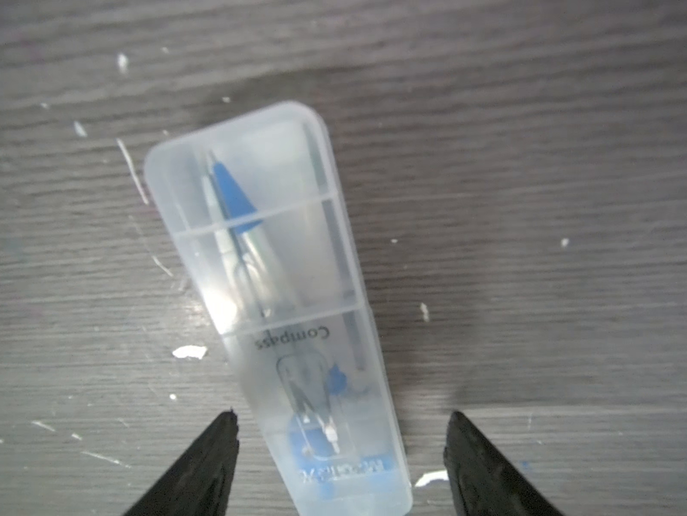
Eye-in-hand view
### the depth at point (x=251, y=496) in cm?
12.7 cm

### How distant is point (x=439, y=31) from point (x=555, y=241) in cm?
5.8 cm

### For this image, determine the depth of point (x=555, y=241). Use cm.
7.8 cm

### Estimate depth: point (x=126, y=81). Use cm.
7.3 cm

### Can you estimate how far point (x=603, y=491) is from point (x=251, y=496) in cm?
14.2 cm

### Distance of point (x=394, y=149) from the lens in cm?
7.3 cm

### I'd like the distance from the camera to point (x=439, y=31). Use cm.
6.4 cm

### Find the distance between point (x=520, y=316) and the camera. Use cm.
8.7 cm

